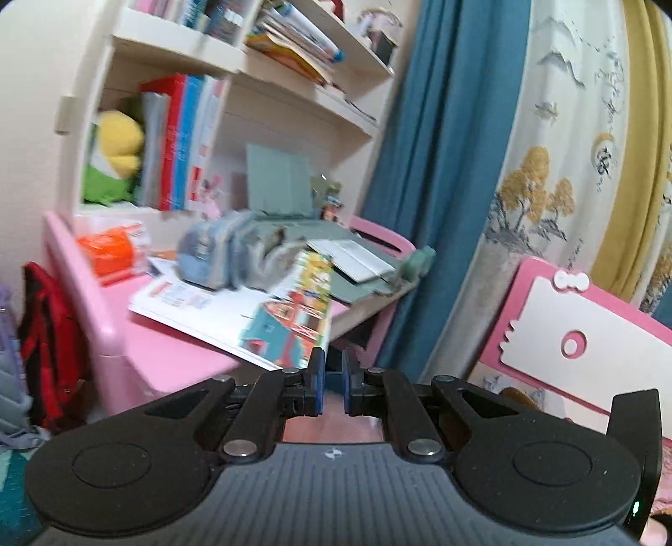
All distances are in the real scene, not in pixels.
Measured point to point, the point at (513,136) and the point at (444,257) are 59cm apart.
The z-distance from the camera to the point at (513,136) is 100cm.
The real-world distance between the point at (153,316) and the point at (412,62) is approximately 135cm.
Measured from the camera, the point at (153,316) is 37cm away.
The camera is separated from the point at (444,257) by 123cm.
The distance between the lens and the point at (502,237) is 107cm.
